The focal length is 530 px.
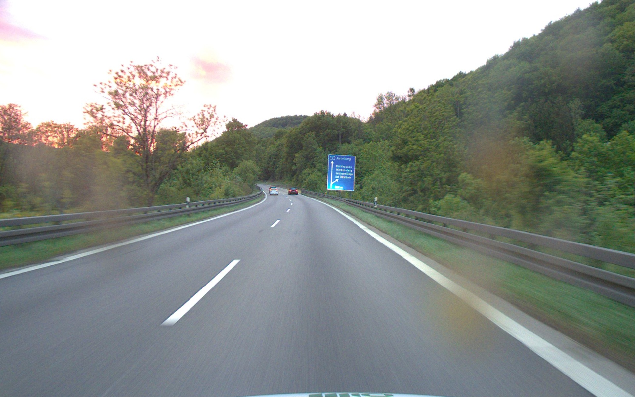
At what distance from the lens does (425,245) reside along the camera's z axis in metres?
14.1

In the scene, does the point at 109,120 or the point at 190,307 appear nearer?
the point at 190,307

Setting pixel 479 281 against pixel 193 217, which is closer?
pixel 479 281

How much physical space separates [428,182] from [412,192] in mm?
3502

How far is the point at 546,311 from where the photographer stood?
22.3ft

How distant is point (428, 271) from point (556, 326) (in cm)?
435

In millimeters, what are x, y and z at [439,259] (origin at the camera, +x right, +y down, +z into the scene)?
(2701, 1429, 12391)

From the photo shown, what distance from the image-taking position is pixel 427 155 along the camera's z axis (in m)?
42.0

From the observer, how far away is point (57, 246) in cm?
1372

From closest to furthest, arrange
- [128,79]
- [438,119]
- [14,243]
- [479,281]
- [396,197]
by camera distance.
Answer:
[479,281]
[14,243]
[438,119]
[128,79]
[396,197]

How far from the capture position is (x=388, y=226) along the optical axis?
70.8ft

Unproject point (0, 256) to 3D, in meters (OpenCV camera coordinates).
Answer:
(-6.80, 1.24, 11.26)

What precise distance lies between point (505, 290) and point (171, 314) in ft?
16.3

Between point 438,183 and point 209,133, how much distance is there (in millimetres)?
22423

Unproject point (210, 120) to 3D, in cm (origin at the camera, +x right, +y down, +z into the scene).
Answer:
(-1064, -671, 5065)

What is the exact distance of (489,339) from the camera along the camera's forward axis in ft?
19.0

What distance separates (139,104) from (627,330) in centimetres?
4455

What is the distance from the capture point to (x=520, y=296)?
7760 millimetres

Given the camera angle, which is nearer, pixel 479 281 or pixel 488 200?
pixel 479 281

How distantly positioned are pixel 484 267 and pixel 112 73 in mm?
43484

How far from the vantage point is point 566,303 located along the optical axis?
251 inches

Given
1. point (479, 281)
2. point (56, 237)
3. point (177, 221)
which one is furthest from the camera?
point (177, 221)

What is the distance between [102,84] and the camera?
155ft
